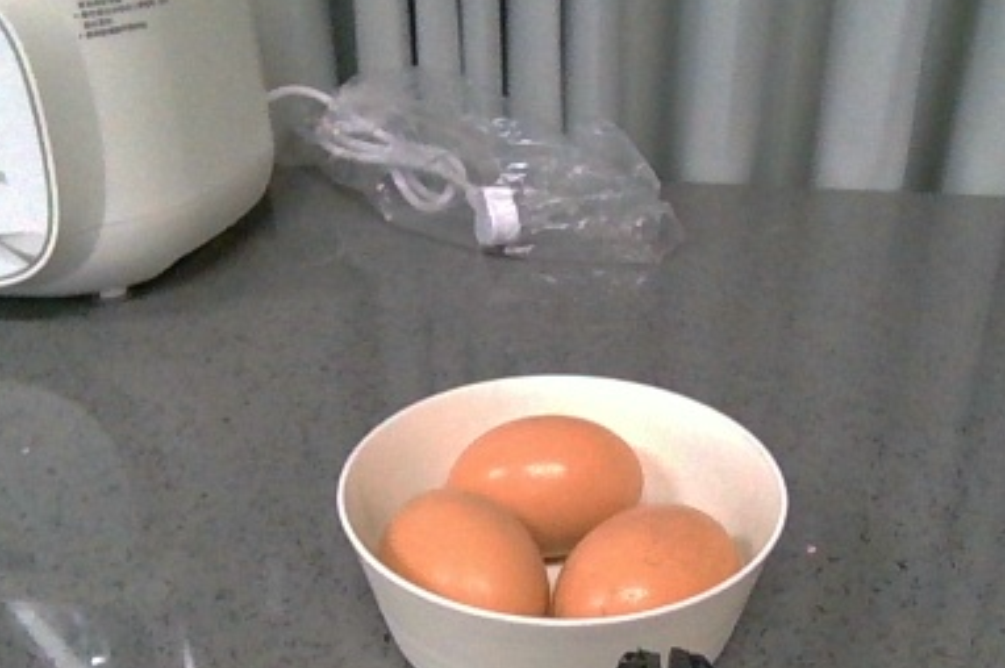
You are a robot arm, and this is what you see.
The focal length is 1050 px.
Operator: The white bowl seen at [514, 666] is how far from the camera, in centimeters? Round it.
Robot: 25 cm.
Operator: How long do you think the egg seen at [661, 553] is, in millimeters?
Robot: 45 mm.
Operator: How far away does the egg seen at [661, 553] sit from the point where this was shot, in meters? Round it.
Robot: 0.26 m.
